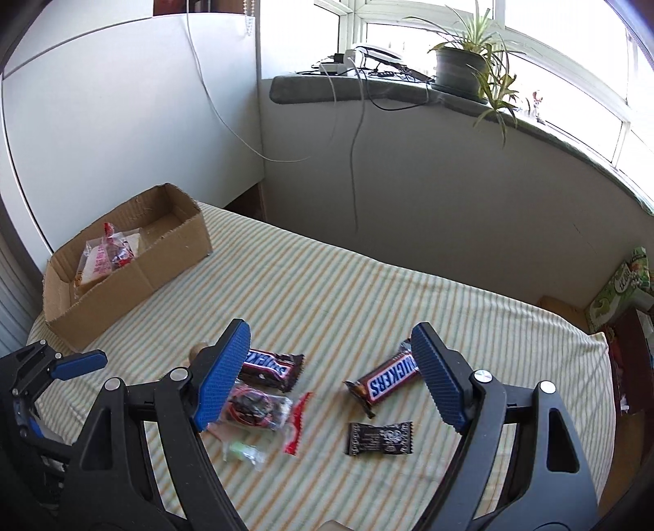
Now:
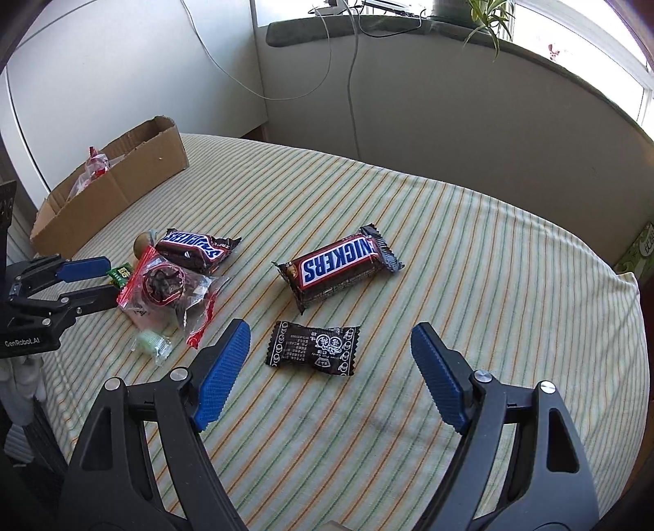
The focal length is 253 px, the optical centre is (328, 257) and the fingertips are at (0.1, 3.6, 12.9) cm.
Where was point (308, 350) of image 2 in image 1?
[379, 442]
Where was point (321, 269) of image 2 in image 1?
[382, 386]
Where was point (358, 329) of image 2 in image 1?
[410, 423]
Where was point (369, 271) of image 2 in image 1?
[412, 380]
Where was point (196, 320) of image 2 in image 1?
[286, 431]
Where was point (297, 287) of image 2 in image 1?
[367, 401]
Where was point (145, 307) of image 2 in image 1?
[229, 423]
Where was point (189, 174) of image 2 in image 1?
[218, 263]
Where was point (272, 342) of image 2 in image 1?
[348, 438]
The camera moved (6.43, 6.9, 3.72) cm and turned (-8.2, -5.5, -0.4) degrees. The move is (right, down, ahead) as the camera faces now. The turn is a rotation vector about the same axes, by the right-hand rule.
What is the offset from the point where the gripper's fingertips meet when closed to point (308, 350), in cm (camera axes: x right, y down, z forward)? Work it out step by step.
Match in image 1: (379, 442)
Lens distortion: too large to triangulate
Depth ≈ 12.7 cm
Right of the camera ≈ -1.1 cm
Down from the camera ≈ 4.9 cm
Offset = (right, down, depth) - fingertips = (-1.1, 4.9, 12.7) - (0.1, 3.6, 12.9) = (-1.2, 1.3, -0.2) cm
Between the fingers? maybe
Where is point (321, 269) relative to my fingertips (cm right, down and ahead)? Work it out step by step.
Match in image 1: (382, 386)
Lens distortion: too large to triangulate
Depth ≈ 14.8 cm
Right of the camera = (x - centre x) · depth / focal length = (321 - 328) · 14.8 / 253 = -0.4 cm
Down from the camera = (y - centre y) · depth / focal length = (269 - 257) · 14.8 / 253 = 0.7 cm
Offset = (right, down, depth) - fingertips = (-0.4, 0.7, 14.8) - (0.1, 3.6, 12.9) = (-0.5, -2.9, 1.9) cm
Between the fingers? no
